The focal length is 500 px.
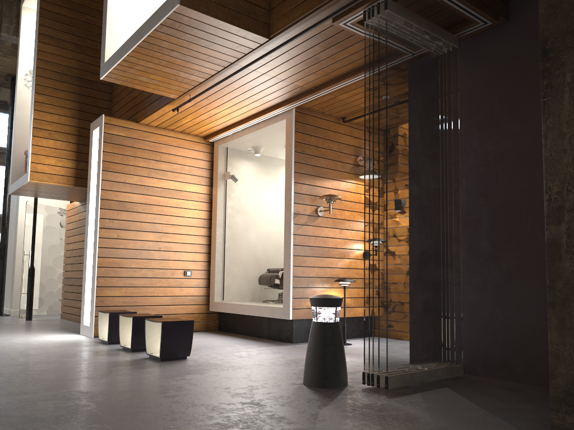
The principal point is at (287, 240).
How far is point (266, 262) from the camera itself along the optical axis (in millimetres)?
8289

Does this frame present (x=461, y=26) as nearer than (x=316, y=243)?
Yes

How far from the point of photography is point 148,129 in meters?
7.32

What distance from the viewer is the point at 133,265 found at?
23.2 feet

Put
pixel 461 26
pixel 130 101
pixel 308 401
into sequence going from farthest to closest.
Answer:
1. pixel 130 101
2. pixel 461 26
3. pixel 308 401

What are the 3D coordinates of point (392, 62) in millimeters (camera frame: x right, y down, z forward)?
(817, -1374, 3841)

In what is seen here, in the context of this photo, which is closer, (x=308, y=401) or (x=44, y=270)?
(x=308, y=401)

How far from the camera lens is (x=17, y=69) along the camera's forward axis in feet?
28.6

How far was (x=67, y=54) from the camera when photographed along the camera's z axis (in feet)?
25.6

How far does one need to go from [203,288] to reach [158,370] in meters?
3.41

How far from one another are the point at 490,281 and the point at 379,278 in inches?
47.0

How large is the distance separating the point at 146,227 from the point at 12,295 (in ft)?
16.6

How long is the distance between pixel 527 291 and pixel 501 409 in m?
1.22

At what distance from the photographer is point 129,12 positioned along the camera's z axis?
227 inches

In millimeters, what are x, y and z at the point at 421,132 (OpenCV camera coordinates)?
(1086, -870, 4016)

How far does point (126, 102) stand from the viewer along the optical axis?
25.0ft

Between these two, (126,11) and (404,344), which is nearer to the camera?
(404,344)

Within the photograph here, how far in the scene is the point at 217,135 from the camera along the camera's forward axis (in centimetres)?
758

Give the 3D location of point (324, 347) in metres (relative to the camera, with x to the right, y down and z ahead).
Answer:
(0.29, 0.82, 3.76)

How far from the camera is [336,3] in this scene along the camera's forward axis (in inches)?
160

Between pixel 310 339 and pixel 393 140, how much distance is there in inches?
65.2

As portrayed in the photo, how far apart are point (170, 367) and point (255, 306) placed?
2362 millimetres

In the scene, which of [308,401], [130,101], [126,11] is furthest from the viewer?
[130,101]
